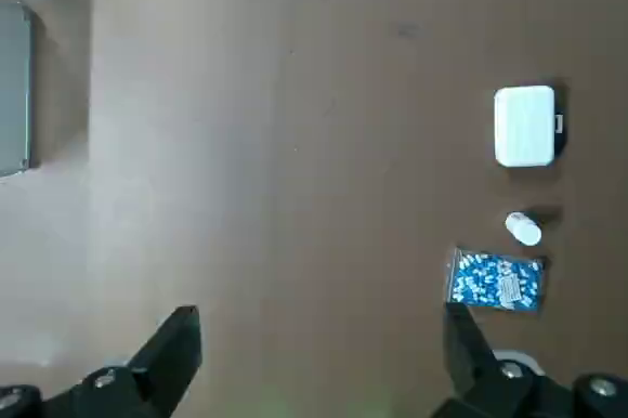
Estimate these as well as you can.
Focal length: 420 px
### Estimate the width of the small white box at pixel (525, 109): is it above 1.3 in?
A. No
B. Yes
B

### The small white box at pixel (525, 109) doesn't move. Which direction in the frame, up or down, does the white vial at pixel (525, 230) have to travel to reach it?
A. up
B. down
A

